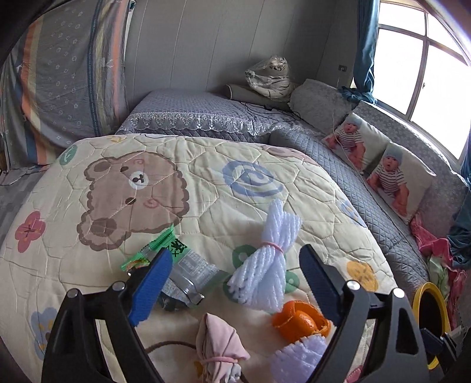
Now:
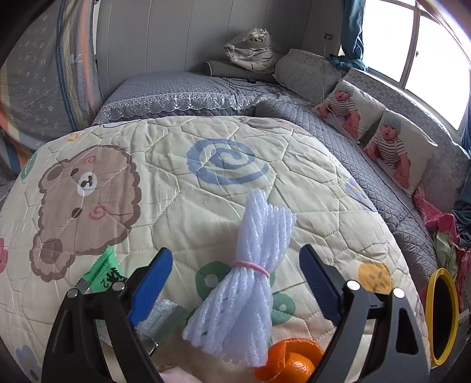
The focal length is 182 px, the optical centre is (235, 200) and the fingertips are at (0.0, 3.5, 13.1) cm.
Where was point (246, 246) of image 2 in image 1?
[270, 232]
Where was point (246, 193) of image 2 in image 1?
[267, 203]
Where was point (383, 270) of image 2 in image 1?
[367, 268]
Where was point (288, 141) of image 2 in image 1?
[298, 168]
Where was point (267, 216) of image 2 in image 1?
[282, 218]
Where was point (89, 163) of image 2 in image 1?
[139, 165]
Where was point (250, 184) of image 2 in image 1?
[270, 197]
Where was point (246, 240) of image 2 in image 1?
[270, 229]
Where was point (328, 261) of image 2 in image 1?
[324, 256]
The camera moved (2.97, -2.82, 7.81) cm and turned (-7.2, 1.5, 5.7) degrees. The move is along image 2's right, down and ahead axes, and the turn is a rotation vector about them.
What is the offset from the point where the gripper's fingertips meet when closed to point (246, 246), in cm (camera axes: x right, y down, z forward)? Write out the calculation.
Same point in image 1: (270, 232)
Lens distortion: small
With the camera's turn undone = (270, 232) rotated by (7.2, -1.5, -5.7) degrees = (266, 205)
Parallax in y = 205 - 246 = -41 px
Pixels from centre = 205 - 200 = 5 px
Depth = (focal length * move down - pixels from centre * move ahead) / parallax = (182 * (-2.82) - 5 * 7.81) / (-41) = (-513.24 - 39.05) / (-41) = -552.29 / (-41) = 13.5 cm
Right of the camera = (x - centre x) * depth / focal length = (246 - 235) * 13.5 / 182 = 0.8 cm
Down from the camera = (y - centre y) * depth / focal length = (246 - 200) * 13.5 / 182 = 3.4 cm
From the fingertips = (right, down, depth) - fingertips = (0.8, 3.4, 13.5) - (0.0, 3.5, 13.1) = (0.8, -0.1, 0.4) cm
Between the fingers? yes
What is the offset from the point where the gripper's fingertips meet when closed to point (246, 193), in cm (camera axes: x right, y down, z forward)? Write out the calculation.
Same point in image 1: (267, 203)
Lens distortion: small
With the camera's turn undone = (267, 203) rotated by (7.2, -1.5, -5.7) degrees = (261, 177)
Parallax in y = 177 - 193 = -16 px
Pixels from centre = 177 - 200 = -23 px
Depth = (focal length * move down - pixels from centre * move ahead) / parallax = (182 * (-2.82) - (-23) * 7.81) / (-16) = (-513.24 - (-179.63)) / (-16) = -333.61 / (-16) = 20.9 cm
Right of the camera = (x - centre x) * depth / focal length = (246 - 235) * 20.9 / 182 = 1.3 cm
Down from the camera = (y - centre y) * depth / focal length = (193 - 200) * 20.9 / 182 = -0.8 cm
From the fingertips = (right, down, depth) - fingertips = (1.3, -0.8, 20.9) - (0.0, 3.5, 13.1) = (1.3, -4.3, 7.8) cm
Between the fingers? no
